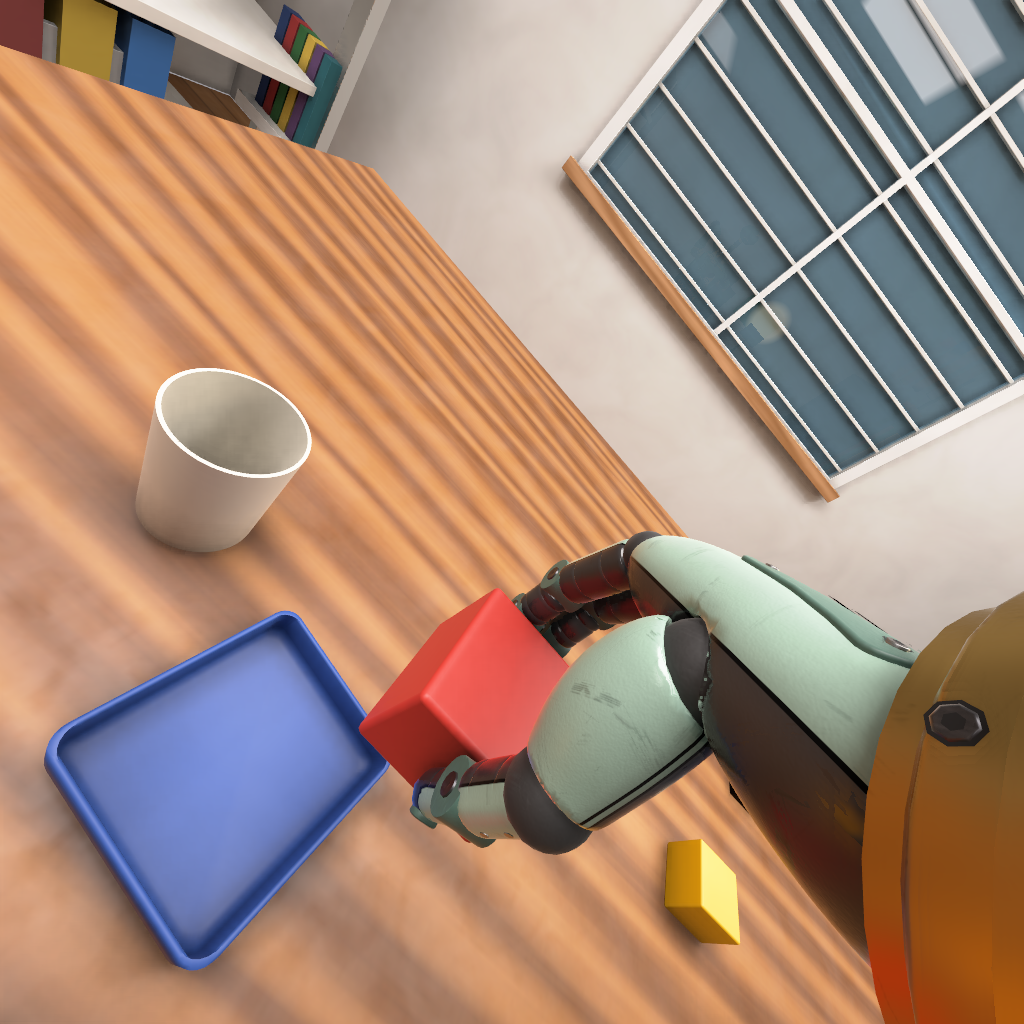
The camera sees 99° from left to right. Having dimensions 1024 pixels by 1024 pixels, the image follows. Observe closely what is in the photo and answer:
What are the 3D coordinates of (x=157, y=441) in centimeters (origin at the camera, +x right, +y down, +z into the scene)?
(-16.6, -3.3, 20.3)

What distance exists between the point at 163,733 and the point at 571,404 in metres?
0.746

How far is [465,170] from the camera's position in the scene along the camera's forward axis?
1.851 metres

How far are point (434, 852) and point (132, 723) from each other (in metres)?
0.180

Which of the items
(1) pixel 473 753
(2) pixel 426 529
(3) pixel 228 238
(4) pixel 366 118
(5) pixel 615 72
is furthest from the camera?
(4) pixel 366 118

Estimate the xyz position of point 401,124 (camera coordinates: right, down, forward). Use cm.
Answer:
(-47.6, -166.9, 185.9)

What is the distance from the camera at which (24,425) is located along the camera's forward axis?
23.7 centimetres

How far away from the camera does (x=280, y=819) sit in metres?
0.220

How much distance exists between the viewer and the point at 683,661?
0.070 metres

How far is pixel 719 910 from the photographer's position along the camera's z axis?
345mm

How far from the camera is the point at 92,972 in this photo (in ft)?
0.534

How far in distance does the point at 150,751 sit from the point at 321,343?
36.7 cm

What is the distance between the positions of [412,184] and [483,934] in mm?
2461

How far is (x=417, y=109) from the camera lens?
1.813 m

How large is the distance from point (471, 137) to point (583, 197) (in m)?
0.538

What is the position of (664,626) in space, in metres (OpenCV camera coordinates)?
(0.027, 0.020, 0.076)

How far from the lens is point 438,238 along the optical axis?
6.613ft

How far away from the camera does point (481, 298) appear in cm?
79.8

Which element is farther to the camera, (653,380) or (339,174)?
(653,380)

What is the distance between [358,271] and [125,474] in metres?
0.416

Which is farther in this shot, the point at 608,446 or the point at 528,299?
the point at 528,299

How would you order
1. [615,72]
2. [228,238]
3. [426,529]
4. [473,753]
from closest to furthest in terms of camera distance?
[473,753]
[426,529]
[228,238]
[615,72]

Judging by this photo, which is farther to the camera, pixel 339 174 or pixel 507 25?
pixel 507 25
